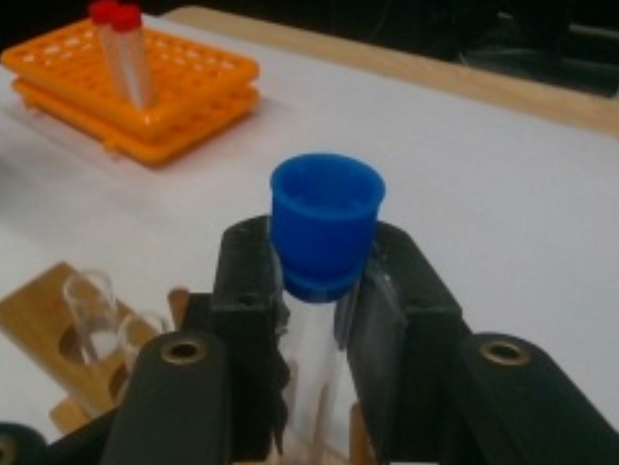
measured depth of the blue-capped tube @ column 317, row 314 (mm) = 88
depth margin the spot at column 509, row 47 over the spot at column 306, row 399 (mm) = 1961
the spot at column 610, row 414 depth from viewpoint (mm) = 256
